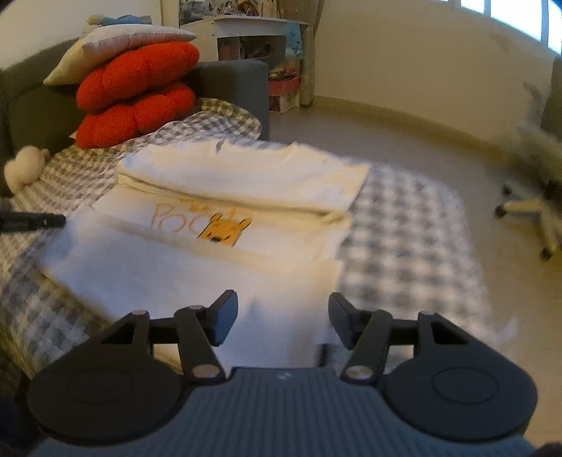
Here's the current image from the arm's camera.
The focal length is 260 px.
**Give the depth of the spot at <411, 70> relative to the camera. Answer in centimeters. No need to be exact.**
155

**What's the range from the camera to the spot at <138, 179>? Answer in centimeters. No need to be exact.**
35

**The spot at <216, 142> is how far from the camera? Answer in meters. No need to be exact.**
0.45

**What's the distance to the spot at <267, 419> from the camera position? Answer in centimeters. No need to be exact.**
4

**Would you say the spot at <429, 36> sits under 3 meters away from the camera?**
yes

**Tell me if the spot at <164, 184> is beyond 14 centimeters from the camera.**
yes

